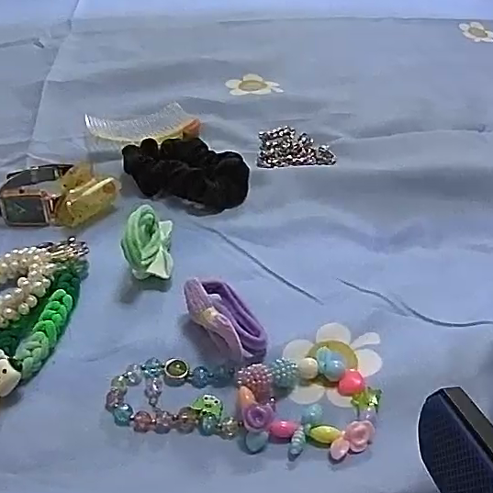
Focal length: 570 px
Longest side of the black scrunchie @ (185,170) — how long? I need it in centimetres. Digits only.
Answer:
8.5
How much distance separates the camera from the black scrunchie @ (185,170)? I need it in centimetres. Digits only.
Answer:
35.4
